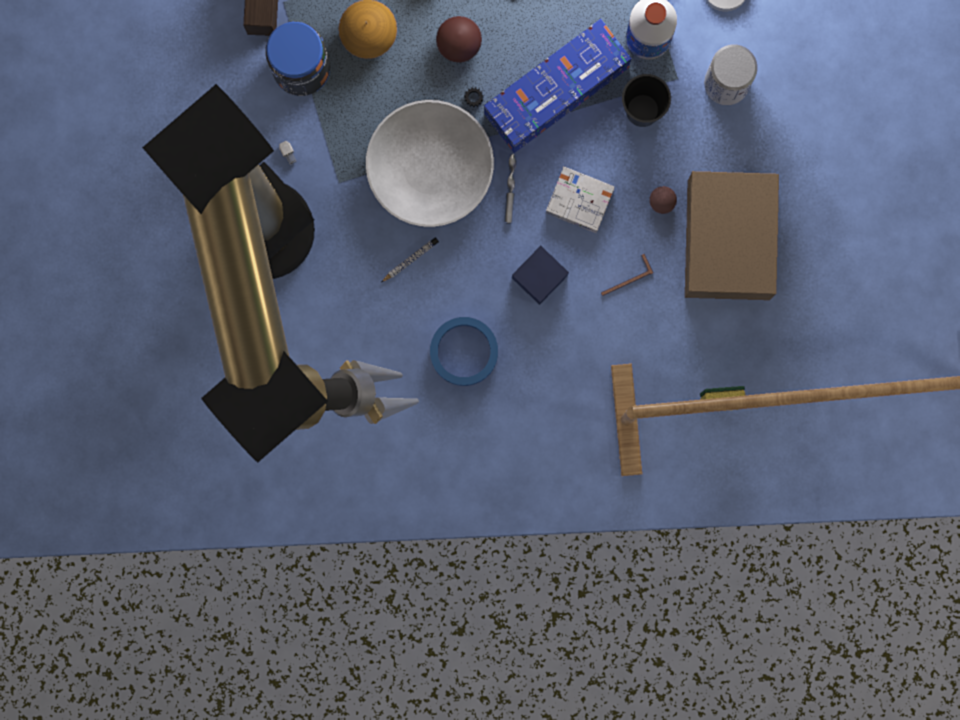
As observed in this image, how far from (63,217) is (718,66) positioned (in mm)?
968

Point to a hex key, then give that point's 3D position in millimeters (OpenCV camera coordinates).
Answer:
(632,279), at (220, -116, 3713)

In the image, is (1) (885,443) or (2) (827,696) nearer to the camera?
(1) (885,443)

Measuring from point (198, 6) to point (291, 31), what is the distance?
0.214m

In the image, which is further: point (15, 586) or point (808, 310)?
point (15, 586)

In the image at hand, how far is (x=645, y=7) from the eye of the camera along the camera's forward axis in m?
3.611

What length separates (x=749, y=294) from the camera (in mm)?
3646

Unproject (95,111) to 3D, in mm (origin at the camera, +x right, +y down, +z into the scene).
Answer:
(-559, -362, 3743)

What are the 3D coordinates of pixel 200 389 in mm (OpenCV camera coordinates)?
(-403, 43, 3708)

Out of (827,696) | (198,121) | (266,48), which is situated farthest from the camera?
(827,696)

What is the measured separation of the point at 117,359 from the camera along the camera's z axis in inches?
146.17

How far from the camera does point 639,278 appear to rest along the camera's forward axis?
371.4cm

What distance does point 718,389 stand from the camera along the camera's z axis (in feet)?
11.714

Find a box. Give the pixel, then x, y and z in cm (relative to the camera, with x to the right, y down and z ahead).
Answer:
(557, 86), at (11.1, -39.0, 367.1)

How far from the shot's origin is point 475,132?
3.704m

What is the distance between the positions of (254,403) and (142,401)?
21.87 inches

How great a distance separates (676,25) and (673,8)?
25 millimetres

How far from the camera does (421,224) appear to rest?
3679 millimetres

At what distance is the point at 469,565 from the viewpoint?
4.559 metres
